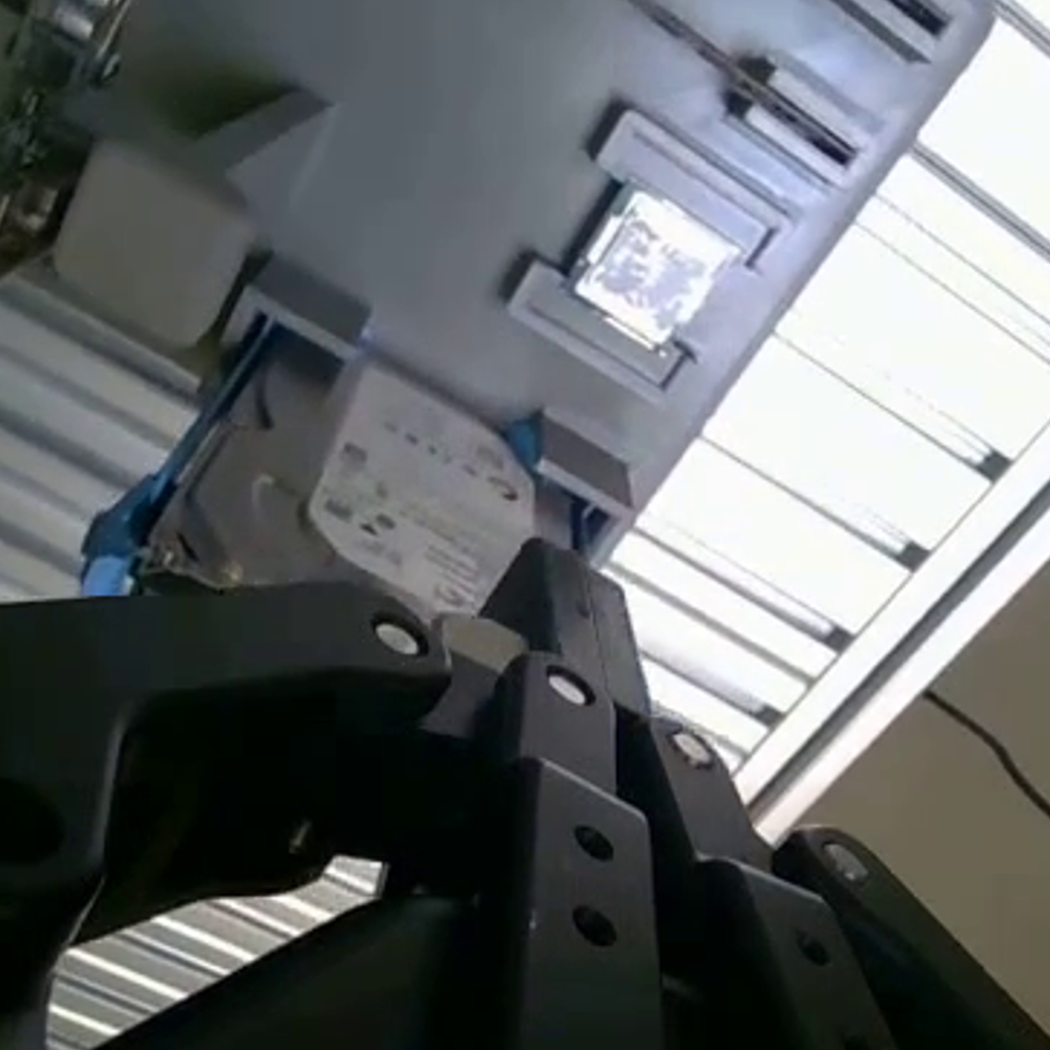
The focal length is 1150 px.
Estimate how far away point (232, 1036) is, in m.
0.069
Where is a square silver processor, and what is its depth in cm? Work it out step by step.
Location: (652, 267)
Opposite edges: (617, 323), (689, 215)
Size in the image = sqrt((689 - 617)^2 + (323 - 215)^2) = 130 px
Physical size ≈ 3.5 cm
Depth = focal length * physical size / size in the image = 1150 * 3.5 / 130 = 31.0 cm
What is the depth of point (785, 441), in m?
0.371
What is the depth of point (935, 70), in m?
0.305
